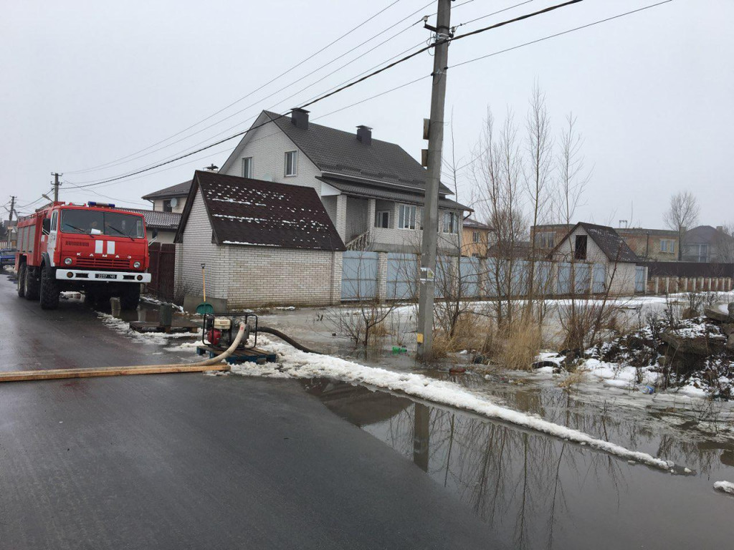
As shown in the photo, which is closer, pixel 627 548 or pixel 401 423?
pixel 627 548

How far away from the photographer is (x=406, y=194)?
30891 millimetres

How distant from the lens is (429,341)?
9797mm

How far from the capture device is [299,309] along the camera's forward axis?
18156 mm

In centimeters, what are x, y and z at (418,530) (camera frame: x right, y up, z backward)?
(35, -175, -363)

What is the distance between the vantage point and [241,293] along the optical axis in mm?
17125

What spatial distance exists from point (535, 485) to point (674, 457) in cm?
177

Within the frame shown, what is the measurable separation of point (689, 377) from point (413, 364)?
4.42m

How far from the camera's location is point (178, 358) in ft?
30.1

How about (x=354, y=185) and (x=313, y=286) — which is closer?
(x=313, y=286)

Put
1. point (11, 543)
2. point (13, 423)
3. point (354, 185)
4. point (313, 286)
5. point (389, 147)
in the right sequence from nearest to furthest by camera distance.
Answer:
point (11, 543)
point (13, 423)
point (313, 286)
point (354, 185)
point (389, 147)

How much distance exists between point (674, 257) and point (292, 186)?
236 feet

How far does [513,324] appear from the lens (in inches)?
407

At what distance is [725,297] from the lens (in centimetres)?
2647

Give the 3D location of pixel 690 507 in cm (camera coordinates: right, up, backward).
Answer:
(255, -183, -418)

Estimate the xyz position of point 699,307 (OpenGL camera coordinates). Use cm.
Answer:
(918, -90, -1466)

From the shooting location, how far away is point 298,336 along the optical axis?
12078 mm

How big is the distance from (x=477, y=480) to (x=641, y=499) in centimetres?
131

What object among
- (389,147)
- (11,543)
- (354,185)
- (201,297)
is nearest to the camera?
(11,543)

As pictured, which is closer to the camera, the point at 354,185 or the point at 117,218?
the point at 117,218

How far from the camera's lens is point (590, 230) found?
35.8m

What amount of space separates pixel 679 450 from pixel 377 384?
3888 millimetres

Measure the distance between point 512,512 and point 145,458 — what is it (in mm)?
3099
